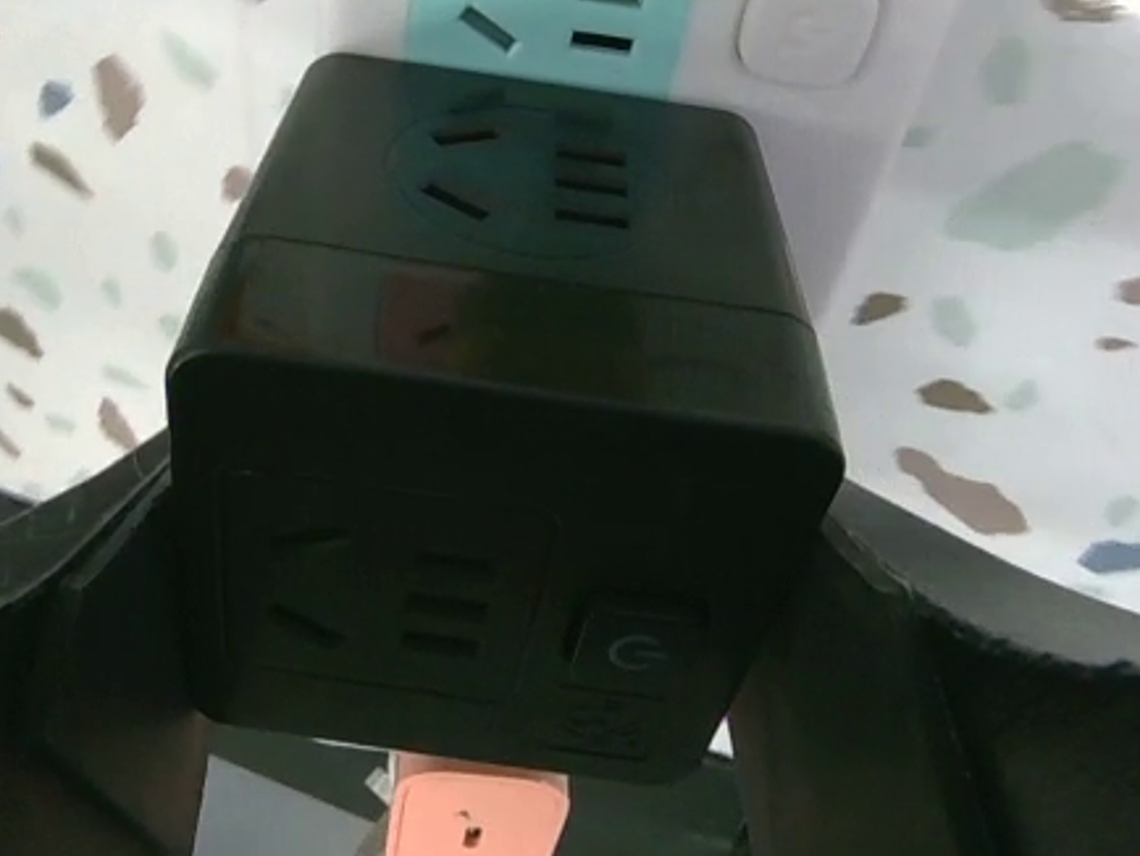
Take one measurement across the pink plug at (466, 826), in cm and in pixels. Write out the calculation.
Actual size ~ 2.8 cm
Endpoints: (389, 815), (558, 839)
Apparent size = sqrt((558 - 389)**2 + (839 - 815)**2) = 171 px
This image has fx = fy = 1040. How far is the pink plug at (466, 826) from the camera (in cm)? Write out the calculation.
Distance from the camera = focal length * actual size / apparent size = 1040 * 2.8 / 171 = 17.0 cm
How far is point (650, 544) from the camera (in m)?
0.094
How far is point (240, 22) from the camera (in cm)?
21.1
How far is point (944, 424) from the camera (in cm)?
20.7
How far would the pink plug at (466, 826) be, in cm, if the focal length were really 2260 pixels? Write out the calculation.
Distance from the camera = focal length * actual size / apparent size = 2260 * 2.8 / 171 = 37.0 cm
